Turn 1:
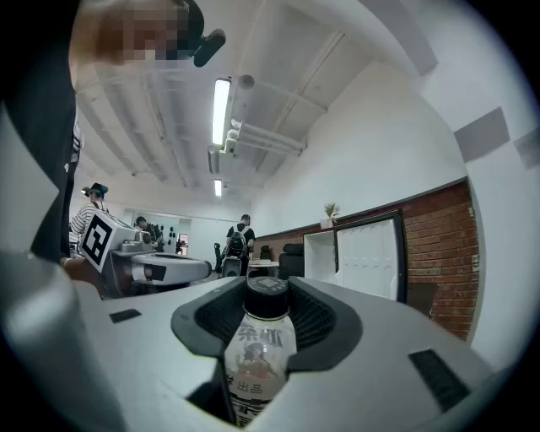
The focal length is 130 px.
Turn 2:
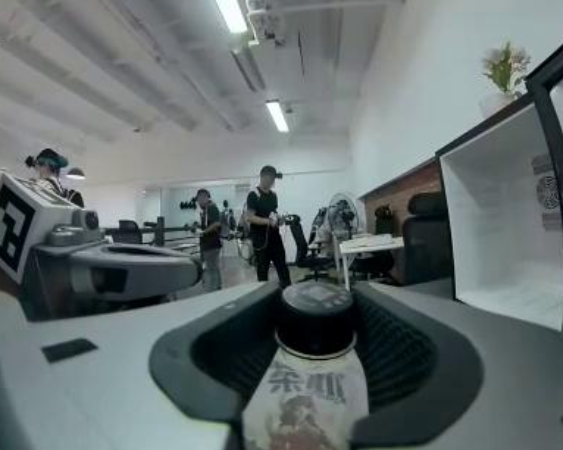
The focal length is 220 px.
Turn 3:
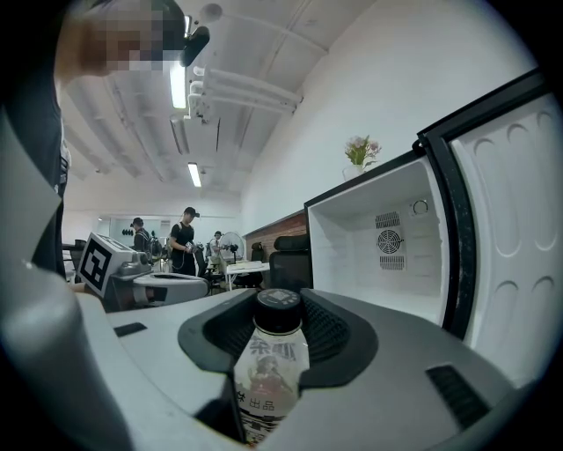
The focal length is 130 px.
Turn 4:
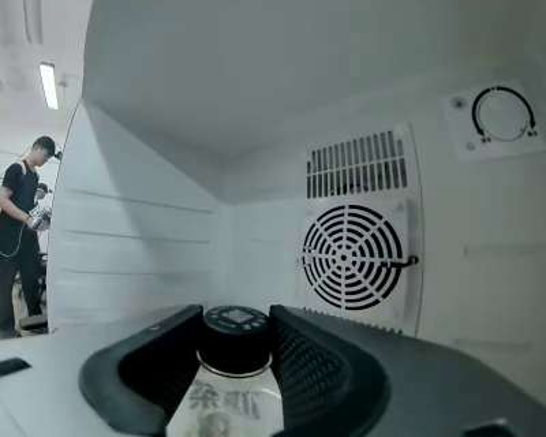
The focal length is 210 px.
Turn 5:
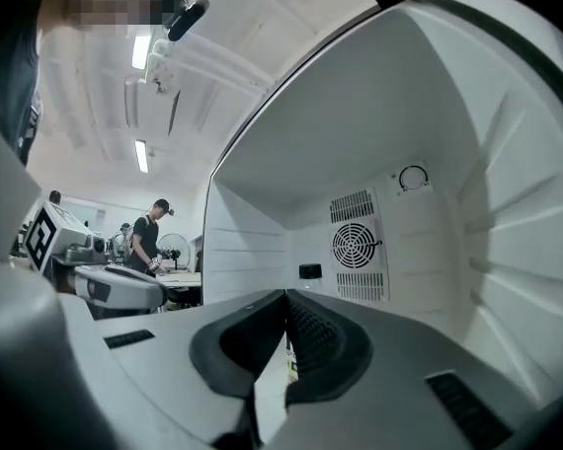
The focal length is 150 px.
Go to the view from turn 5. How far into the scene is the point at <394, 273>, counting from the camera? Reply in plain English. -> Around 0.20m.
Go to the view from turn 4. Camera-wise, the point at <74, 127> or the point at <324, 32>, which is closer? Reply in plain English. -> Pretty sure it's the point at <324, 32>.
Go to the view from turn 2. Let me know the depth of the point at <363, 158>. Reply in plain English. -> 3.73m or so.
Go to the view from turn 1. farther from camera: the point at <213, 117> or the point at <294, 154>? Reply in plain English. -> The point at <294, 154>, I'd say.
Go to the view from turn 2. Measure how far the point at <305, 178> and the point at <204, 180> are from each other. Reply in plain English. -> My estimate is 2.57m.
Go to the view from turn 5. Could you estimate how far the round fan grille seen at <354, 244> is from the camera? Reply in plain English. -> It's roughly 0.25m from the lens.
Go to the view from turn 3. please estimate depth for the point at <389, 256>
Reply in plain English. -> The camera is 0.38m from the point at <389, 256>.
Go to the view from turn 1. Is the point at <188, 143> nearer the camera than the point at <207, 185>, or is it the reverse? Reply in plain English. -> I'd say the point at <188, 143>.
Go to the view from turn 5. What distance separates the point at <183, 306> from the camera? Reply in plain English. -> Close to 1.92m.
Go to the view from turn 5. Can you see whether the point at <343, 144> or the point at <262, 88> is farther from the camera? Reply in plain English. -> The point at <262, 88>.
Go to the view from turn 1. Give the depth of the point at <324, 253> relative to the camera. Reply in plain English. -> About 1.14m.
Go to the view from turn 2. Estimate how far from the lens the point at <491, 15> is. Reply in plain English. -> It's roughly 0.42m from the lens.
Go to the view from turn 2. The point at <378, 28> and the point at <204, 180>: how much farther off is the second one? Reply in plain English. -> 3.83m more distance.
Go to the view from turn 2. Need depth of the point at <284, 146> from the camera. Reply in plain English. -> It's about 5.04m away.
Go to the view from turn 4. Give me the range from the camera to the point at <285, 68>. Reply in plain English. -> The camera is 0.13m from the point at <285, 68>.
